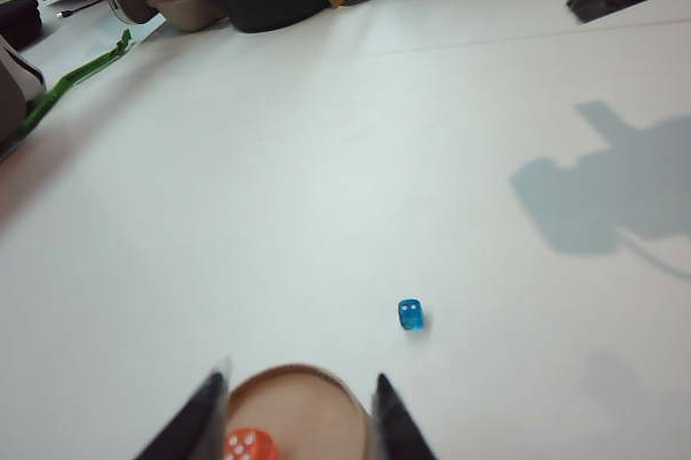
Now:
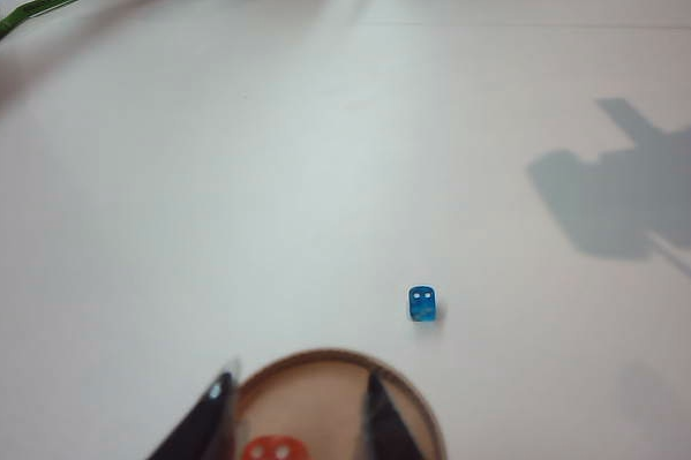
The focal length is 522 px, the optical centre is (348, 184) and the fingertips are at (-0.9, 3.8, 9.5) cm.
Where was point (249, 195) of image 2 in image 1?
[264, 227]
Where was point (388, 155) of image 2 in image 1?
[383, 179]
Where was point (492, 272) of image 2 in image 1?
[474, 280]
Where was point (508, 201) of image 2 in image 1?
[491, 211]
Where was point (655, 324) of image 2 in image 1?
[622, 314]
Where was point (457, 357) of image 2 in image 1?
[441, 359]
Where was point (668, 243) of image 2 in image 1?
[637, 237]
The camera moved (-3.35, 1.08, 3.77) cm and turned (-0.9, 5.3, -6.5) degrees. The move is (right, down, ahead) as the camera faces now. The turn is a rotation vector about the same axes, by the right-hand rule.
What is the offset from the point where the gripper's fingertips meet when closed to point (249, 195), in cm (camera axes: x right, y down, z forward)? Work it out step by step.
In image 1: (264, 227)
Lens distortion: small
Corrected for the turn = (264, 227) rotated by (0.9, -5.3, 6.5) degrees = (210, 207)
Shift in x = 210 - 249 = -39 px
Pixels from centre = 210 - 348 = -138 px
Depth = (focal length · move right - pixels from centre · move ahead) / shift = (522 · (-3.35) - (-138) · 3.77) / (-39) = (-1748.7 - (-520.26)) / (-39) = -1228.44 / (-39) = 31.5 cm
Right of the camera = (x - centre x) · depth / focal length = (249 - 348) · 31.5 / 522 = -6.0 cm
Down from the camera = (y - centre y) · depth / focal length = (195 - 184) · 31.5 / 522 = 0.7 cm
Offset = (right, down, depth) - fingertips = (-6.0, 0.7, 31.5) - (-0.9, 3.8, 9.5) = (-5.1, -3.1, 22.0) cm
Is that point where the fingertips would close? no
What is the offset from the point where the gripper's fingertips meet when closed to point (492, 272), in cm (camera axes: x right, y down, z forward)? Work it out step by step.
In image 1: (474, 280)
Lens distortion: small
Corrected for the turn = (474, 280) rotated by (0.9, -5.3, 6.5) degrees = (413, 281)
Shift in x = 413 - 492 = -79 px
Pixels from centre = 413 - 348 = 65 px
Depth = (focal length · move right - pixels from centre · move ahead) / shift = (522 · (-3.35) - 65 · 3.77) / (-79) = (-1748.7 - 245.05) / (-79) = -1993.75 / (-79) = 25.2 cm
Right of the camera = (x - centre x) · depth / focal length = (492 - 348) · 25.2 / 522 = 7.0 cm
Down from the camera = (y - centre y) · depth / focal length = (272 - 184) · 25.2 / 522 = 4.2 cm
Offset = (right, down, depth) - fingertips = (7.0, 4.2, 25.2) - (-0.9, 3.8, 9.5) = (7.9, 0.4, 15.7) cm
Is that point where the fingertips would close? no
